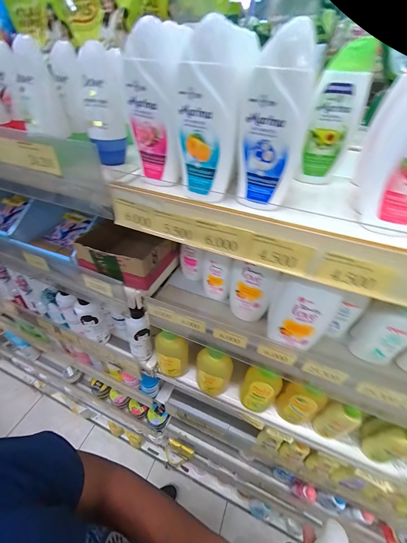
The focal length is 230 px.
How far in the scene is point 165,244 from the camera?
36.6 cm

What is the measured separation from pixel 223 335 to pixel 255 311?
63 millimetres

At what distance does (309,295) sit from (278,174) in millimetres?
132

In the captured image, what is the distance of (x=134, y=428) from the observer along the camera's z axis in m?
1.006

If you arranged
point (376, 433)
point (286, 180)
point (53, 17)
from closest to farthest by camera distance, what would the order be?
1. point (286, 180)
2. point (376, 433)
3. point (53, 17)

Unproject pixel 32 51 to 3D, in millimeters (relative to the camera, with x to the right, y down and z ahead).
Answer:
(-166, -214, 225)

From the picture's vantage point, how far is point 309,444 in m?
0.438

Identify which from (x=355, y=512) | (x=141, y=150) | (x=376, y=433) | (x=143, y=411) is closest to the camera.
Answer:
(x=141, y=150)

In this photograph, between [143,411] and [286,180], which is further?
[143,411]

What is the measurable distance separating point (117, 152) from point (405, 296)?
12.90 inches

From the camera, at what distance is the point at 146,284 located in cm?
35.3

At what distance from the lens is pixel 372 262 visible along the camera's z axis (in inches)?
6.89

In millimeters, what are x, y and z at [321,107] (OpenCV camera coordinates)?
(118, -164, 234)

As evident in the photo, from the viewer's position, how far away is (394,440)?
0.360 m

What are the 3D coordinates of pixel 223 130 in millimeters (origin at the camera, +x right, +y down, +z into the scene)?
(16, -117, 192)

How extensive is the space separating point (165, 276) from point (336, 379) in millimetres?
317

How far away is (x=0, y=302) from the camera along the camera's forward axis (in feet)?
2.094

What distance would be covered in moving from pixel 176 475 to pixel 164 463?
115mm

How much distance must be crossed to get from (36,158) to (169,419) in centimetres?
86.2

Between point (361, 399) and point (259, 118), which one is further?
point (361, 399)

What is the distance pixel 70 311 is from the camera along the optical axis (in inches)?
20.49

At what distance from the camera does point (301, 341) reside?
0.306 m
